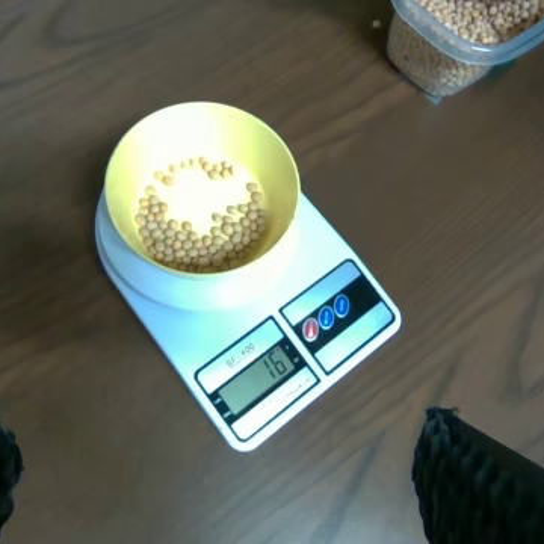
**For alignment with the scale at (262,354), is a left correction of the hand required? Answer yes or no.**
no

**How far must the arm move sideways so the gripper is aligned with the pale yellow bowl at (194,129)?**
Maybe 17 mm left.

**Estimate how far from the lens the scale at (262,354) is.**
332 mm.

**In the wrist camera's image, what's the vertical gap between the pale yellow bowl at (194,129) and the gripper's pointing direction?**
14 mm up in the tool frame.

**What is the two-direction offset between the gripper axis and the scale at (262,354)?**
The gripper should go 29 mm right and 123 mm down.

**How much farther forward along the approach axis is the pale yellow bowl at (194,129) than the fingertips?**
270 mm more.

